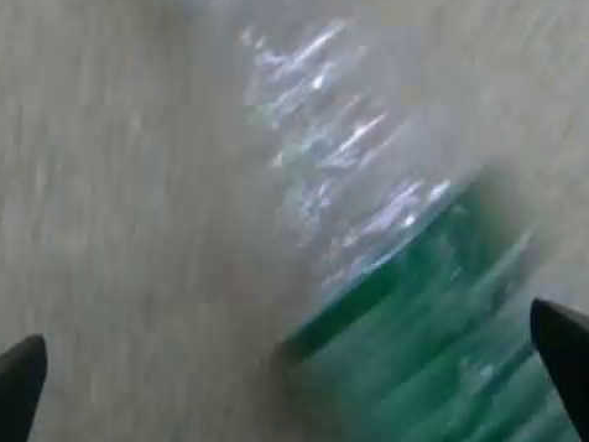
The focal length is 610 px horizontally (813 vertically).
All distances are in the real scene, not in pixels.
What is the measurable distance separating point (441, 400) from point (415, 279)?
29 mm

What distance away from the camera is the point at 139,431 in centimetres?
15.7

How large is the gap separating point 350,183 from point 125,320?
77mm

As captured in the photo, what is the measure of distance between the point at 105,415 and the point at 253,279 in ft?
0.17

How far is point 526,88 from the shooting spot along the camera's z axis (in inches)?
9.01

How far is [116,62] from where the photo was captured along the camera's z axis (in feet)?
0.56

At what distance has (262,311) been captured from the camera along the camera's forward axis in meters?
0.18

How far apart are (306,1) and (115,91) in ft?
0.22

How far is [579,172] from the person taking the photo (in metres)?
0.23

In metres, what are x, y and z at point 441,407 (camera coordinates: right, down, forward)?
(0.045, 0.044, 0.192)

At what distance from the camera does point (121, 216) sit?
0.17 m

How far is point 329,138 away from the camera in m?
0.19

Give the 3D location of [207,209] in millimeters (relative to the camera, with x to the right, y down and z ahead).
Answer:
(-25, -2, 175)

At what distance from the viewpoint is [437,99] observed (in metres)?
0.21

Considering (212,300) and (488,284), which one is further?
(488,284)

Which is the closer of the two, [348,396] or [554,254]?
[348,396]

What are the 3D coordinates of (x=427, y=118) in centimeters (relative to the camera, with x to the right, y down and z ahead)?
(4.4, -2.5, 21.0)

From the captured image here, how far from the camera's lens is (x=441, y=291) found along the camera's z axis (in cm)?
19.8

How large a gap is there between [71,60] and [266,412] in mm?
92

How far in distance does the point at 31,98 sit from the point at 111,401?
0.07 meters
